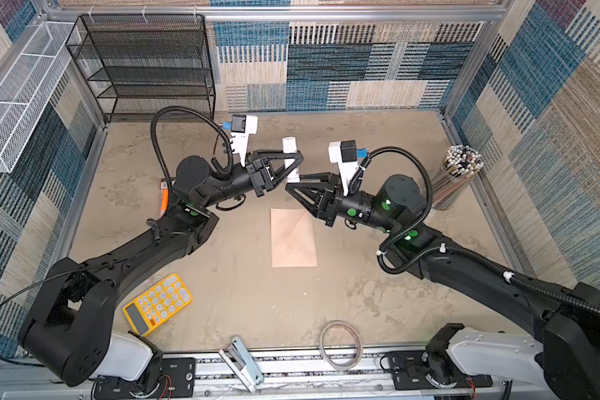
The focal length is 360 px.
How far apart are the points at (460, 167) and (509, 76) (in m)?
0.316
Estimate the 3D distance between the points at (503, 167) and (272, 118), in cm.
68.5
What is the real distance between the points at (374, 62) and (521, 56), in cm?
37.2
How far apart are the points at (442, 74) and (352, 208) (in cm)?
74.3
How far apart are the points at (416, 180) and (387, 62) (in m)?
0.371
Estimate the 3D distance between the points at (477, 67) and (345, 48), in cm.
40.4
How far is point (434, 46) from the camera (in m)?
1.078
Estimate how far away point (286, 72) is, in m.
1.150
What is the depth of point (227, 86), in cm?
117.8
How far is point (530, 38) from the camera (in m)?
0.880
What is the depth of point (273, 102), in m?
1.236
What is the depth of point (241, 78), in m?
1.157
